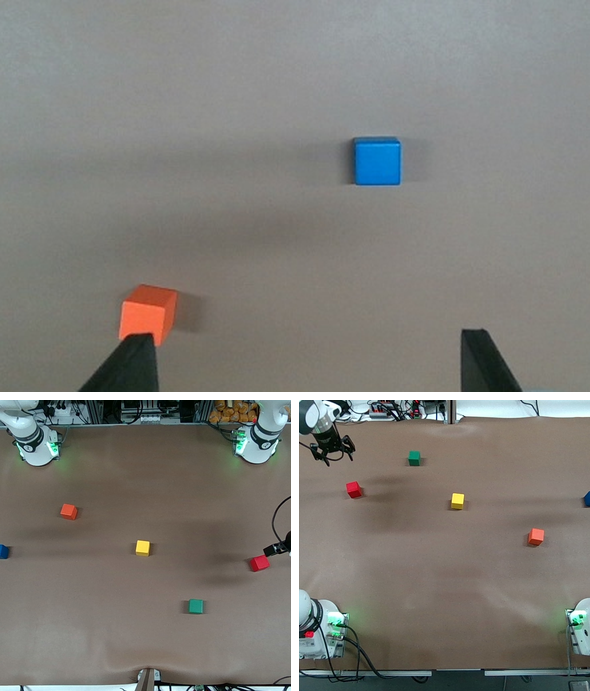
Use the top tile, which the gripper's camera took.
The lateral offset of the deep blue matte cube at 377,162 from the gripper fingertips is 2.1 inches right.
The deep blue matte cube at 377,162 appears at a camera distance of 22.5 inches.
